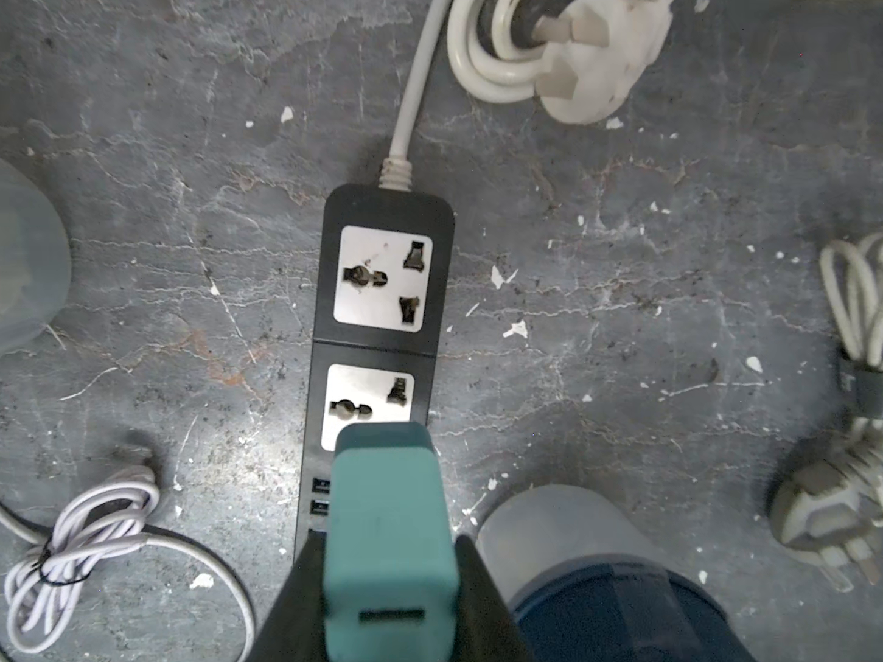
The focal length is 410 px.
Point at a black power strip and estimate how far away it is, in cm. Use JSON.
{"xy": [384, 267], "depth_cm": 15.0}
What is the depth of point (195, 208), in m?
0.177
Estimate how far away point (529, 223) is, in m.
0.178
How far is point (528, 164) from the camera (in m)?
0.174
